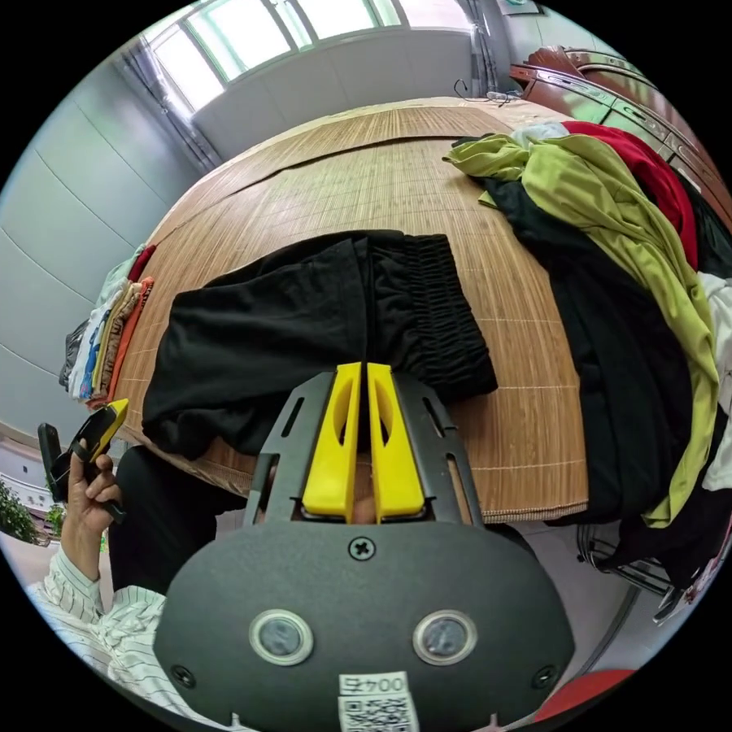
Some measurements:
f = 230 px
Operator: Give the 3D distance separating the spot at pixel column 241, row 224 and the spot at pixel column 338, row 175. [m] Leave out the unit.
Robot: 0.287
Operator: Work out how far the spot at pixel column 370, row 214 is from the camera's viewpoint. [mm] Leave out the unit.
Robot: 363
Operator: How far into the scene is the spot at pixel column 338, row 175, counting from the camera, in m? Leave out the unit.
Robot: 0.466
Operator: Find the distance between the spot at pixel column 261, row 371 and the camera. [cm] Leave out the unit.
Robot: 24.1
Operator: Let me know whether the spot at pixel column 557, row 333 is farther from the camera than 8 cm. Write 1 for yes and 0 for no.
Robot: 1
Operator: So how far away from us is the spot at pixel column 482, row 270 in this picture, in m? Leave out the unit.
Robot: 0.260
